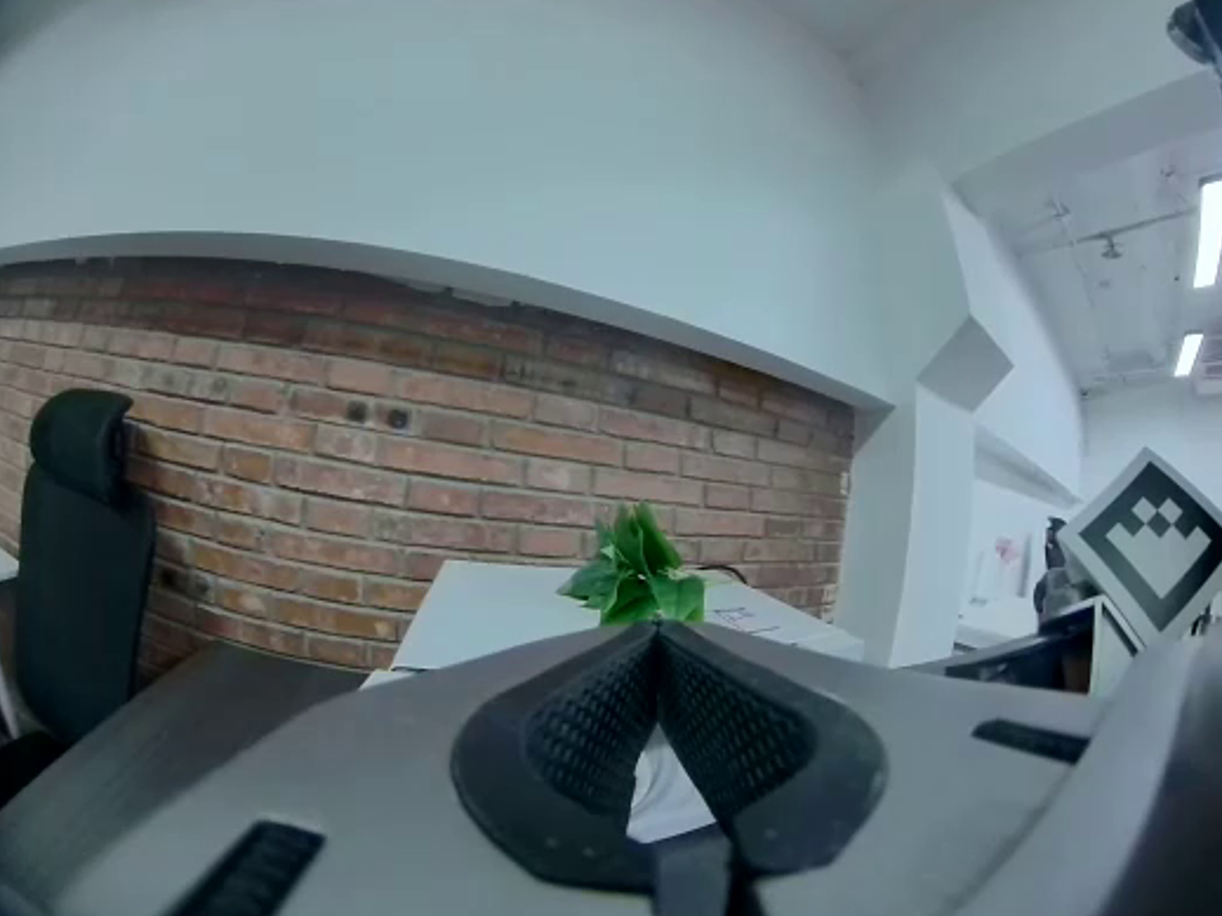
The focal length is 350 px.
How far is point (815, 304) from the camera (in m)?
0.70
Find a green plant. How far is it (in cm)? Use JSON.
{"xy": [634, 580], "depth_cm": 33.4}
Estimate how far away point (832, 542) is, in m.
0.88
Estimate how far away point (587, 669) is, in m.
0.08
